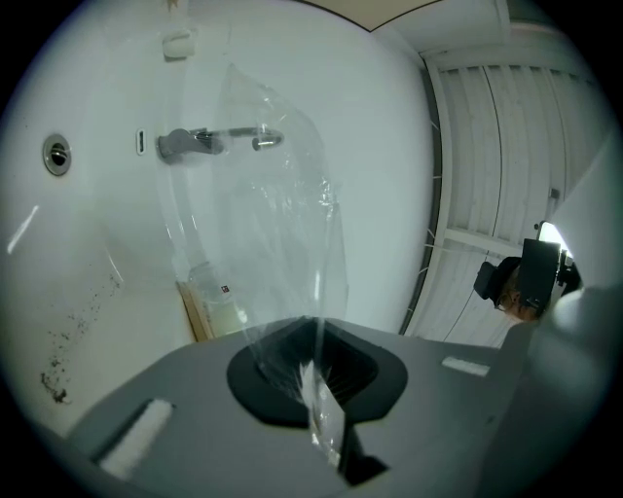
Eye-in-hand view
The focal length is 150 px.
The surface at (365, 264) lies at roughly 765 mm from the camera.
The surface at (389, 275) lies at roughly 997 mm from the camera.
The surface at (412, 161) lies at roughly 813 mm from the camera.
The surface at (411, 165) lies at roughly 813 mm from the camera.
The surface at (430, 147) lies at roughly 978 mm from the camera.
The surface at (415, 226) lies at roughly 1052 mm from the camera.
